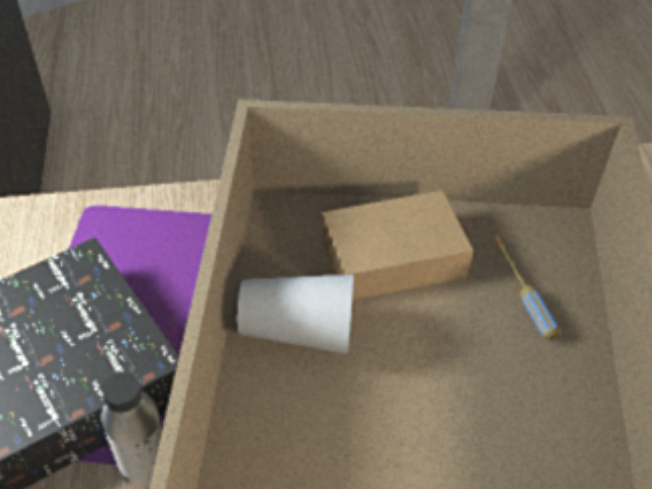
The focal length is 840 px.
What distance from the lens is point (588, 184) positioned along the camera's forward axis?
934mm

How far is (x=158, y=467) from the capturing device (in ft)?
1.962

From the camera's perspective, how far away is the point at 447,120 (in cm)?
88.5

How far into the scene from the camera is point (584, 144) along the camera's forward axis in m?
0.895

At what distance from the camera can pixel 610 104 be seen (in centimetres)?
252.2

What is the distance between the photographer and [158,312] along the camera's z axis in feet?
2.783

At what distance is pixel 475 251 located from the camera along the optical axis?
0.911m

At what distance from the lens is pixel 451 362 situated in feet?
2.660
